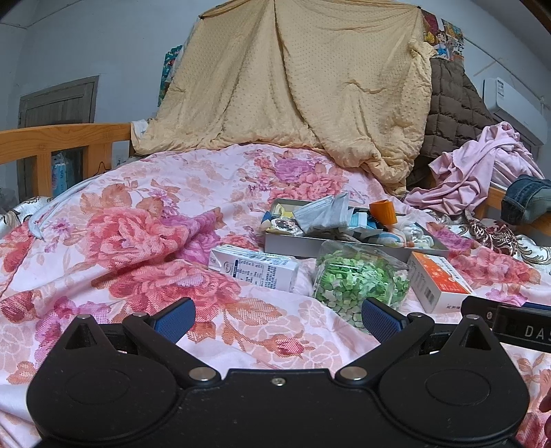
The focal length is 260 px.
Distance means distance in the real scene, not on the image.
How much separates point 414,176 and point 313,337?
89.1 cm

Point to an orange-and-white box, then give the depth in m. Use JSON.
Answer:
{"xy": [437, 281], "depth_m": 0.313}

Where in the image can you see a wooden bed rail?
[62, 141]

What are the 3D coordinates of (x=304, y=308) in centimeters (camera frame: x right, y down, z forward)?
(2.7, 7.4, 26.4)

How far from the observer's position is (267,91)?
3.095 feet

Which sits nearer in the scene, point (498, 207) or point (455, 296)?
point (455, 296)

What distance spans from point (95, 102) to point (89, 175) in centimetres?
110.1

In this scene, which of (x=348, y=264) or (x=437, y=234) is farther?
(x=437, y=234)

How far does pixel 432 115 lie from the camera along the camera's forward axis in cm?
77.7

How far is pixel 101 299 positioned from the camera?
19.1 centimetres

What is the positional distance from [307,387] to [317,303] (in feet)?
0.733

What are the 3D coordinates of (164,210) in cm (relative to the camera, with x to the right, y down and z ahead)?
(-17.6, -4.2, 36.7)

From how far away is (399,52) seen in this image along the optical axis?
2.927 ft

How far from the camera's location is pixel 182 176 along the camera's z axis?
508 millimetres

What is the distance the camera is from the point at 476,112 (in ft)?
2.532

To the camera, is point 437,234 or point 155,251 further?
point 437,234

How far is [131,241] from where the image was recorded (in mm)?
276

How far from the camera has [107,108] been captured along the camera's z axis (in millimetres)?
1132

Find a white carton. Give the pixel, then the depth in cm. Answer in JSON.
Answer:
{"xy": [255, 267], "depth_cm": 31.0}

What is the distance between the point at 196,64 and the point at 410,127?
1.004 metres
